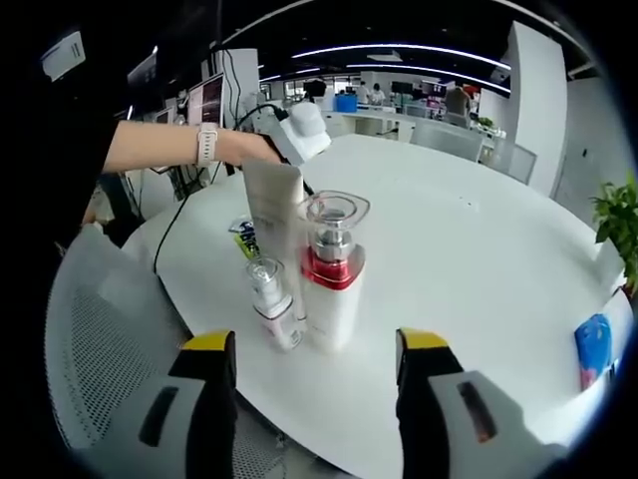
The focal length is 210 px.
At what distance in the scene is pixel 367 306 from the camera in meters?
0.245

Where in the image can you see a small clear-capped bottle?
[267, 304]

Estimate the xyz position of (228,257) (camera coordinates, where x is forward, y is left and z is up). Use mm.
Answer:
(331, 148, -32)

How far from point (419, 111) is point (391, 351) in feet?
12.600

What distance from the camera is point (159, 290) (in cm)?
27.3

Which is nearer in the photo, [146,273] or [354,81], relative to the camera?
[146,273]

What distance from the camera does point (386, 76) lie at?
12.947 ft

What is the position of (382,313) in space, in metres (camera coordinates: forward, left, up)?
(0.235, -0.079, -0.091)

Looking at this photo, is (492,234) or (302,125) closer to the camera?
(302,125)

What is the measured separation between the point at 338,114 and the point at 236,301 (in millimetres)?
2765

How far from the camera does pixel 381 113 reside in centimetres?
253.2

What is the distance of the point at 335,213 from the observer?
11.6 cm

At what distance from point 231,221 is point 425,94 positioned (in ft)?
16.254

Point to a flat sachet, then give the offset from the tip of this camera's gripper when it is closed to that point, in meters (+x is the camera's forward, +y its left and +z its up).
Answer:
(246, 238), offset (0.239, 0.139, 0.057)

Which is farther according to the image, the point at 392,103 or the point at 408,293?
the point at 392,103

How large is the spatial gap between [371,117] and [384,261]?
245.4cm

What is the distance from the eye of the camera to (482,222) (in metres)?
0.373

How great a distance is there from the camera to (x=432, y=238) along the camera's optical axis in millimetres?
340

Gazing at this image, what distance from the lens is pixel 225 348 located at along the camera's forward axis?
3.29 inches

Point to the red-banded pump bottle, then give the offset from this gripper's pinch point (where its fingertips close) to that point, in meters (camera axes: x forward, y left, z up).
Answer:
(332, 274), offset (0.000, 0.002, 0.033)

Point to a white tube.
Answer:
(274, 215)
